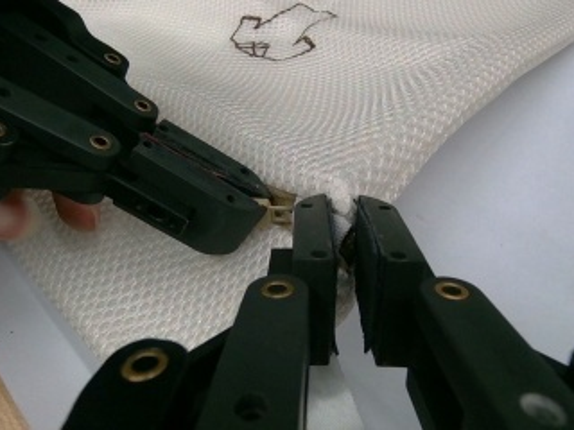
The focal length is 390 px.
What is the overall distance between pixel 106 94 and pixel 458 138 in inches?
5.87

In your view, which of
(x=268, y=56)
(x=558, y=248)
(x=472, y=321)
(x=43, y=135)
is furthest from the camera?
(x=268, y=56)

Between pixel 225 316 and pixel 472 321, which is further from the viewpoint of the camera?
pixel 225 316

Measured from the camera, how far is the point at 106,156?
10.8 centimetres

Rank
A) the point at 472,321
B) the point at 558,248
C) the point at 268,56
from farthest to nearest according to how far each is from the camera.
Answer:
the point at 268,56 > the point at 558,248 > the point at 472,321

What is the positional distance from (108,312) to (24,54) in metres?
0.084

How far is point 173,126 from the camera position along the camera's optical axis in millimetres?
121

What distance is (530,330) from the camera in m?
0.131

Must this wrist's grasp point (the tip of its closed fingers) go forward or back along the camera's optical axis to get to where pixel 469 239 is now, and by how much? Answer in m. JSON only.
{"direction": "forward", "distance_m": 0.041}

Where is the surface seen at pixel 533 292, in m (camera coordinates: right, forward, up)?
(0.091, 0.138, -0.029)

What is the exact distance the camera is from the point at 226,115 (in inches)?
5.93

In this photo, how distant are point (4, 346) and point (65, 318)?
0.043 meters

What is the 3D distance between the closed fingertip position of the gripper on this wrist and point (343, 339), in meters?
0.037

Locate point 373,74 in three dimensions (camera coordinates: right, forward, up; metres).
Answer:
(0.043, 0.188, 0.069)

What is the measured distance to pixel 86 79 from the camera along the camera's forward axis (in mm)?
126

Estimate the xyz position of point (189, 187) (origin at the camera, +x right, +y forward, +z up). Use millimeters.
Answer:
(-23, 94, 7)

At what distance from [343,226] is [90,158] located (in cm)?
7.0

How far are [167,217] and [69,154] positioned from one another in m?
0.035

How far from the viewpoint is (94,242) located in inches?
5.93

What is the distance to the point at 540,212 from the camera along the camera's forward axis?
6.13 inches

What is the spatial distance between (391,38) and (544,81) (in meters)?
0.084

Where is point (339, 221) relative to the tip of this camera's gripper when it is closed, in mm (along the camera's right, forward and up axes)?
(-1, -11, 5)

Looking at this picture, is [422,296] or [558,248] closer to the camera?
[422,296]

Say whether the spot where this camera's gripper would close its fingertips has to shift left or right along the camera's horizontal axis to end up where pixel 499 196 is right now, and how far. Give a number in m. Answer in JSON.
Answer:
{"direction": "right", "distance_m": 0.076}

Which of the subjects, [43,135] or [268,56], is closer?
[43,135]

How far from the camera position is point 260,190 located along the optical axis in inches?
4.34

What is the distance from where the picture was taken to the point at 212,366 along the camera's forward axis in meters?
0.066
